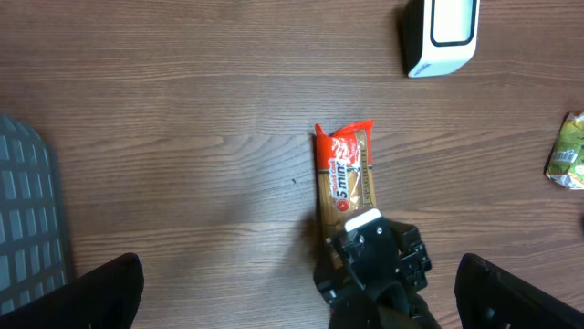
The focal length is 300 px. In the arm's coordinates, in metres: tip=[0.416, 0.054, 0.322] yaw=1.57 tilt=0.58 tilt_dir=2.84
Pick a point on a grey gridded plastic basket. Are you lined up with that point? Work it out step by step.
Grey gridded plastic basket: at (35, 255)
Where the gripper would land: (247, 211)
Error right in the image ≈ -0.206 m
Error up in the image ≈ -0.037 m
Image right, in the arm's axes = (cos(yaw), sin(yaw)) = (cos(1.57), sin(1.57)) = (0.001, 1.000)
Image up, in the arm's axes = (-sin(yaw), cos(yaw)) = (-1.000, 0.001)
Move = error right * image right + error up * image up = -0.206 * (0.001, 1.000) + (-0.037) * (-1.000, 0.001) = (0.037, -0.206) m
Target = tip + move = (0.416, 0.054) + (0.037, -0.206) = (0.453, -0.152) m
Distance to move = sqrt(0.037^2 + (-0.206)^2) = 0.209 m
Lined up (within 0.02 m)? 0.209 >= 0.02, so no
